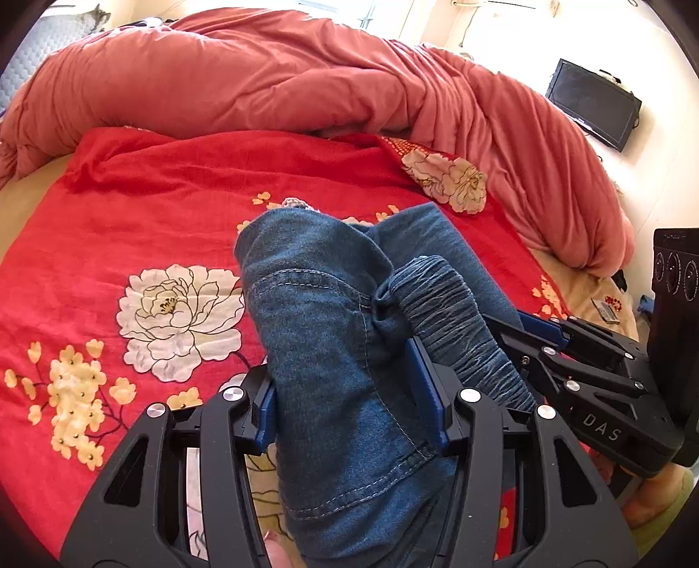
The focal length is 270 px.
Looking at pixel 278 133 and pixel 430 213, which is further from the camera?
pixel 278 133

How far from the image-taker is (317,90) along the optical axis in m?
0.34

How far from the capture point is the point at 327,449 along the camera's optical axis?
0.09 meters

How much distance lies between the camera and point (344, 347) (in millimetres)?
104

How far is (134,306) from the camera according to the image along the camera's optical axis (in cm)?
16.2

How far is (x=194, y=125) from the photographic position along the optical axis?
30.6cm

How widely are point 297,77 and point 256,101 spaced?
0.08 meters

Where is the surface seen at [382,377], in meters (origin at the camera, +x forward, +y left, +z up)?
(0.112, -0.015, -0.043)

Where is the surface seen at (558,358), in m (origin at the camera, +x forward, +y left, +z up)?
(0.092, -0.097, -0.037)

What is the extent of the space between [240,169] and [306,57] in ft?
0.91

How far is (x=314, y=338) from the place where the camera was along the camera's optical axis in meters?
0.10

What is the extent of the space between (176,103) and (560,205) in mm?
711

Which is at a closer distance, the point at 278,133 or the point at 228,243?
the point at 228,243

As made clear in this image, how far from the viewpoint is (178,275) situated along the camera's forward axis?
198 millimetres

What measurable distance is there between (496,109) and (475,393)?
0.59 metres

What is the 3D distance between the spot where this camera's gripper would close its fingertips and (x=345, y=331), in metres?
0.03

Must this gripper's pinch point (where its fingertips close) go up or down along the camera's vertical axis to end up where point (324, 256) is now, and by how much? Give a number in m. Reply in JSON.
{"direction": "up", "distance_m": 0.044}

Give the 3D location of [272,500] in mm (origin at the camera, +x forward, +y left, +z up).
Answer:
(108, 43, -125)

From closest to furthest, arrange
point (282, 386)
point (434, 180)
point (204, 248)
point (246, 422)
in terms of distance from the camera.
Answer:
point (246, 422) < point (282, 386) < point (204, 248) < point (434, 180)

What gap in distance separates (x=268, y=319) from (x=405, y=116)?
450 mm

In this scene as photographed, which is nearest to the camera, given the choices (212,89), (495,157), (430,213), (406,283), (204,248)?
(406,283)

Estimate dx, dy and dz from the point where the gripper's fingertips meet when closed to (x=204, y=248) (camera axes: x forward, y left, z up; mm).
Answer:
(97, 136, 64)

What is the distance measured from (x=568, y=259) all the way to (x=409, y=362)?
618 mm

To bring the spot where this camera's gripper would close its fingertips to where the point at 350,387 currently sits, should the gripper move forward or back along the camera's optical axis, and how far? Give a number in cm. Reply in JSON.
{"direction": "back", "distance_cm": 3.1}

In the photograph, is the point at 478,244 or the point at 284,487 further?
the point at 478,244

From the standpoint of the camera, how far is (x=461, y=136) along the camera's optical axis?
44.2cm

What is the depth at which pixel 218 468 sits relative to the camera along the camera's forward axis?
0.145 feet
